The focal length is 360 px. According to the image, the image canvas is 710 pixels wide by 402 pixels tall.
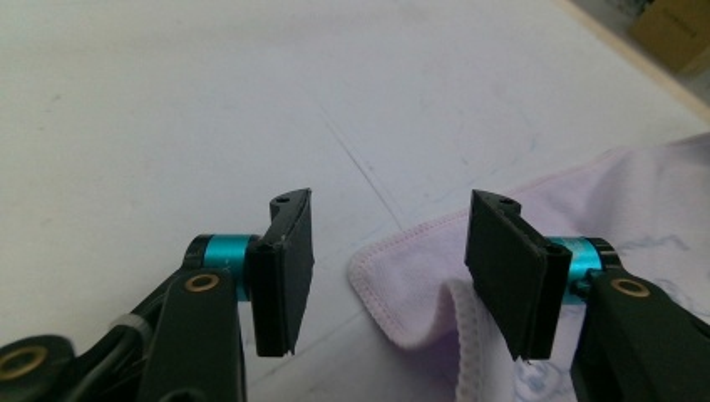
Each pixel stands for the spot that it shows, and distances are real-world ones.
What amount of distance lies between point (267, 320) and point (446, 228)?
11.4cm

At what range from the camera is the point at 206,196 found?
0.145m

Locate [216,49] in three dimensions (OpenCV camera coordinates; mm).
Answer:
(-75, -82, 195)

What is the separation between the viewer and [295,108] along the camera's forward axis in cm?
18.6

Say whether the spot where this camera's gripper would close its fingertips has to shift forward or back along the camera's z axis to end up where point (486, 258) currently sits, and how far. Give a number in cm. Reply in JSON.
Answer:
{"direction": "back", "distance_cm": 1.9}

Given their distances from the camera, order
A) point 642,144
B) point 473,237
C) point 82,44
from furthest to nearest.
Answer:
point 642,144, point 82,44, point 473,237

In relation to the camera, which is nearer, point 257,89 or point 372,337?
point 372,337

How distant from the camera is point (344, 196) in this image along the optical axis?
0.539ft

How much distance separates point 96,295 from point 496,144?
0.205 metres

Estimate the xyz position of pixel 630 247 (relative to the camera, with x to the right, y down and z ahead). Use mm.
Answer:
(147, 25, 193)

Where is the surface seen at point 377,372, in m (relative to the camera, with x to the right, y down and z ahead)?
(0.008, 0.060, 0.126)

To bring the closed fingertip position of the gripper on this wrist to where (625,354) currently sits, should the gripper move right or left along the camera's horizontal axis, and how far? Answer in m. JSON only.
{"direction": "right", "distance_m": 0.032}

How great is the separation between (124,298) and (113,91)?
98 mm

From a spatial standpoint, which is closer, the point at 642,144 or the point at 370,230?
the point at 370,230

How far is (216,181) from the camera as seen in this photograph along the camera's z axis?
0.150m

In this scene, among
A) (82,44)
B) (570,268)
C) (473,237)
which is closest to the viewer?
(570,268)

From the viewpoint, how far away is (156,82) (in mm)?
171

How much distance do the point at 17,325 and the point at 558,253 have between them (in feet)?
0.475

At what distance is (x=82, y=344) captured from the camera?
0.352 ft

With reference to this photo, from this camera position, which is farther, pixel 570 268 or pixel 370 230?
pixel 370 230

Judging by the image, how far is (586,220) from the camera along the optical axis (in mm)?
201

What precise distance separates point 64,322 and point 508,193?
7.68 inches

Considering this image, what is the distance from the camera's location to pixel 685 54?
1998 millimetres

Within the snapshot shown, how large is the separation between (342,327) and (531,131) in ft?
0.593

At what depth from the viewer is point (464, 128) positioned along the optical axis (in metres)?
0.216

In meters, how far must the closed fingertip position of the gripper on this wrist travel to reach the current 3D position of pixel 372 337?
0.047

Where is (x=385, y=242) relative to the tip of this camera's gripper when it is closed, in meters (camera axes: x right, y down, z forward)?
(0.004, 0.010, 0.043)
